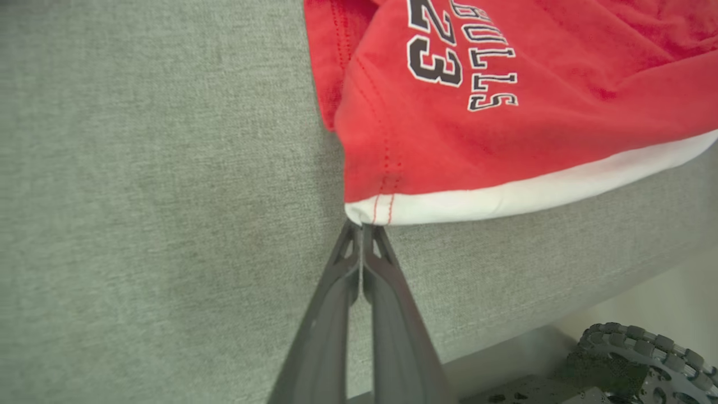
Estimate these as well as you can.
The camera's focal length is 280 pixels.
What distance separates the spot at pixel <67, 163> from the camera? 8.7 cm
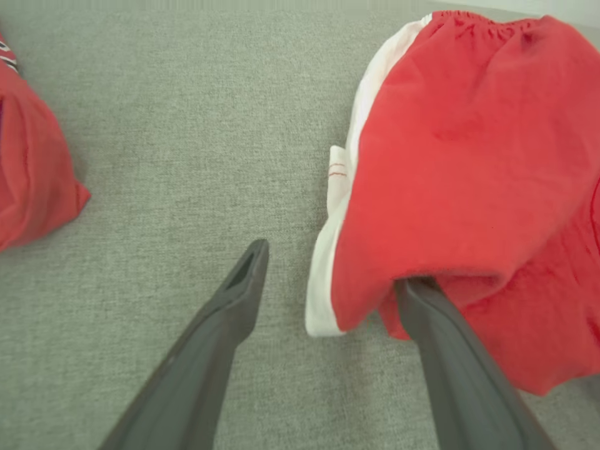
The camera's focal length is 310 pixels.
What distance separates the spot at pixel <560, 59> from the camera? 13.2 cm
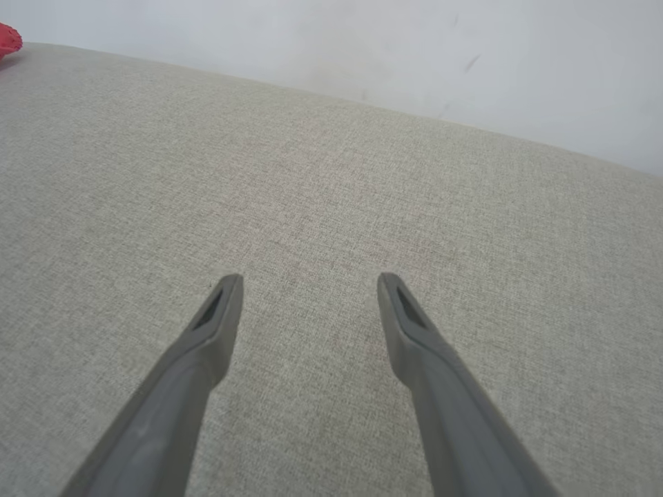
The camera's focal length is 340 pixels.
What distance separates the pale wall at <432, 56> from the camera? 37.8 cm
